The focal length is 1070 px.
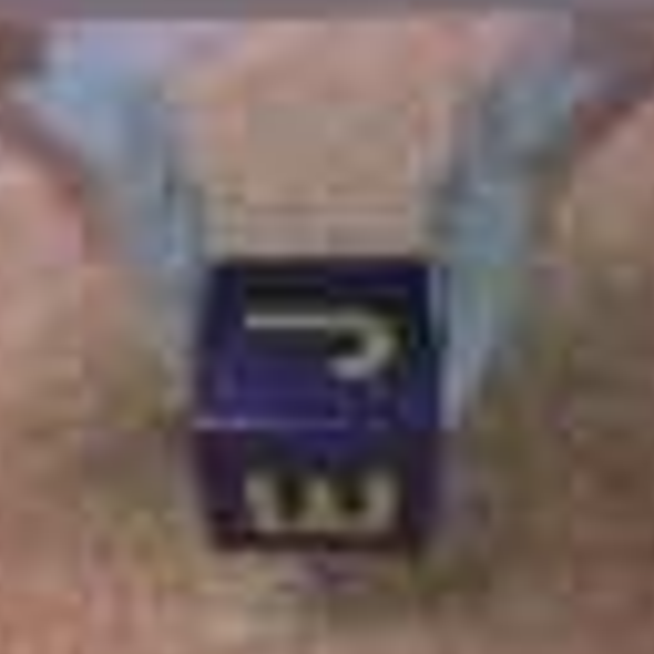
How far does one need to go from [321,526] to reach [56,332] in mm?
121

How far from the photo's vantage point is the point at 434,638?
20.6cm

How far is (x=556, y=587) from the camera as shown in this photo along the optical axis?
8.25 inches

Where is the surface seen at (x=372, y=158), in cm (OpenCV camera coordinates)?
(1.3, -4.7, 30.2)

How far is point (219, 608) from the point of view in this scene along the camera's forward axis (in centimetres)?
21.5

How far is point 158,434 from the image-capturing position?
24.6 centimetres

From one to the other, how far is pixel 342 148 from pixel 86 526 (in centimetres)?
13.2

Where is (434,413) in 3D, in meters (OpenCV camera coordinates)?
(0.016, 0.013, 0.157)

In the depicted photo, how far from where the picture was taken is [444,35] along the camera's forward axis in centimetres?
33.6

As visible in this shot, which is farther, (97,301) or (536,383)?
(97,301)

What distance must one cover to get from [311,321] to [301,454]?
21mm

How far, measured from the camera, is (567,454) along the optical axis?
0.753 feet

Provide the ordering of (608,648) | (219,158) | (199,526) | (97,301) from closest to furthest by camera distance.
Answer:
(608,648) < (199,526) < (97,301) < (219,158)

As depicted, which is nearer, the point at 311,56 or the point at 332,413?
the point at 332,413

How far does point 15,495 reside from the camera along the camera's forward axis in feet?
0.787

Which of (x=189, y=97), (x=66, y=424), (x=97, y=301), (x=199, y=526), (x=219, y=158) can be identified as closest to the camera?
(x=199, y=526)

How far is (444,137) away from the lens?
304mm

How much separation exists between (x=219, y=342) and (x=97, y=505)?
0.283 ft

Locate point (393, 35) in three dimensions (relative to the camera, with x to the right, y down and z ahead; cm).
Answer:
(2.1, -9.0, 33.8)

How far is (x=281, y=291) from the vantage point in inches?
6.73

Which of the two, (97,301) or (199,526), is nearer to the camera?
(199,526)

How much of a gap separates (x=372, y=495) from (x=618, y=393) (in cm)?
9.3

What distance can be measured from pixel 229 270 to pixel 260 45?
0.186 metres
